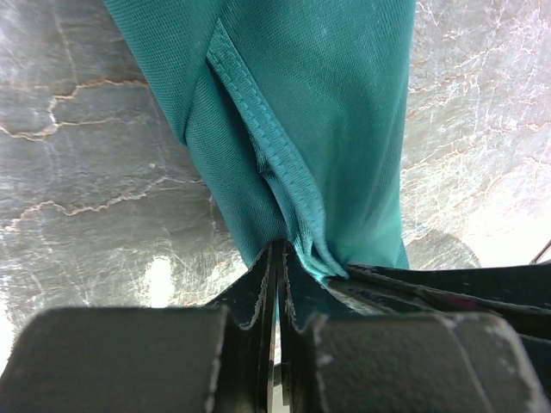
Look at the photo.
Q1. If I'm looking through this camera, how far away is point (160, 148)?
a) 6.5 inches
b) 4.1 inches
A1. b

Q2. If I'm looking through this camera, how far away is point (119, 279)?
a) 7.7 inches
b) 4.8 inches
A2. b

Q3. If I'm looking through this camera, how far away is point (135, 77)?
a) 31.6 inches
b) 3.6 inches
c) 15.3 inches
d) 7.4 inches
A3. b

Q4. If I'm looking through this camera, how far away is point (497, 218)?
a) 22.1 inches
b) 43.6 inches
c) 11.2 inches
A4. c

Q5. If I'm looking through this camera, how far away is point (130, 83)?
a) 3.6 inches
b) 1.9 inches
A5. a

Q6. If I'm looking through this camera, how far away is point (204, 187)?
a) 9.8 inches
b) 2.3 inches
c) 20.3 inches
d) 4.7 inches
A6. d

